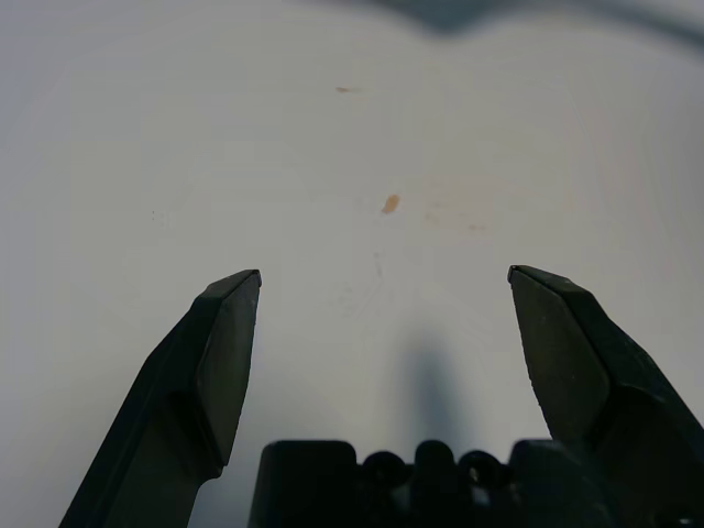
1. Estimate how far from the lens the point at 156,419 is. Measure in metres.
Maybe 0.071 m.
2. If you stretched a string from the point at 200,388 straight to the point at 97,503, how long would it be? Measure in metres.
Close to 0.022 m.
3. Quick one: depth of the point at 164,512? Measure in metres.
Its depth is about 0.071 m.
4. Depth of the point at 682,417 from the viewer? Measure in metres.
Its depth is about 0.071 m.
